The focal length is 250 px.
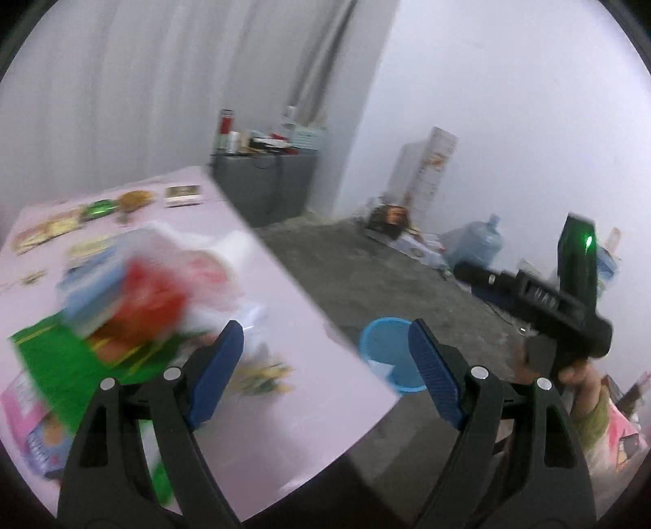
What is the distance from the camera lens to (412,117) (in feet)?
4.984

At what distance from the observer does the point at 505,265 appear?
4.510ft

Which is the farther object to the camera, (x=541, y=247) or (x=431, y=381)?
(x=541, y=247)

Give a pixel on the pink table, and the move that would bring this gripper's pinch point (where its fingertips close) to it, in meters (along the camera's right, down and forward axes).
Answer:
(309, 391), offset (-0.018, 0.094, 0.092)

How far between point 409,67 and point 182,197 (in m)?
1.526

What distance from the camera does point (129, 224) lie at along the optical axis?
0.346 metres

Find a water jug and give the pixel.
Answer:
[476,244]

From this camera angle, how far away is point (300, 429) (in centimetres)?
19.0

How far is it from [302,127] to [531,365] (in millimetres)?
1410

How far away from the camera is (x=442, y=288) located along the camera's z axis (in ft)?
4.359

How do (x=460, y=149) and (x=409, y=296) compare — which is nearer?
(x=409, y=296)

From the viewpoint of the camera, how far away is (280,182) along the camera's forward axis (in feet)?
4.152

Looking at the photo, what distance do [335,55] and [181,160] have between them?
1.106 meters

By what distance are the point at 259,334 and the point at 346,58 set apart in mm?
1573

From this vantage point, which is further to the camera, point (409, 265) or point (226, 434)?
point (409, 265)

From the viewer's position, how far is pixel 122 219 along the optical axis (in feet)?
1.145

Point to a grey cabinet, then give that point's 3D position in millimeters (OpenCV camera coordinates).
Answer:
(269, 187), at (-302, -371, 1224)

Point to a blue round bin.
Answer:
[389,350]

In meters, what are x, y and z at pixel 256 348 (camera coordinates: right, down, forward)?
(-0.076, 0.093, 0.246)

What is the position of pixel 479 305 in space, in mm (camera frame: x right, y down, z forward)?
(910, 270, 1293)

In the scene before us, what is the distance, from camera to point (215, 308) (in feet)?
0.674
